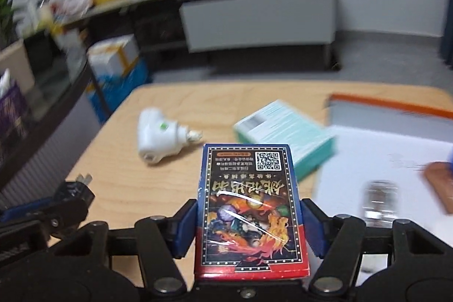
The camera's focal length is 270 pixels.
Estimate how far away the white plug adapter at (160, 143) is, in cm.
33.4
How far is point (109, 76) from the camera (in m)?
1.05
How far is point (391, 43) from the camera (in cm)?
145.5
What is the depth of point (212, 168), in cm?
12.9
